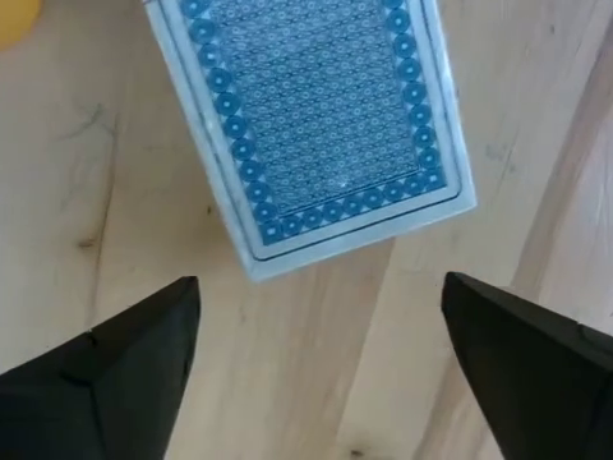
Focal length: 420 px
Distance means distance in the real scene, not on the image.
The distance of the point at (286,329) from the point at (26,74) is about 107 millimetres.
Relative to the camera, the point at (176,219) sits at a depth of 126 millimetres.
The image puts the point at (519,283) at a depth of 147 millimetres.
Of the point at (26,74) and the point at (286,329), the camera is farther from the point at (286,329).
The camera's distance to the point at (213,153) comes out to 104 millimetres.
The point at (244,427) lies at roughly 151 millimetres from the camera.
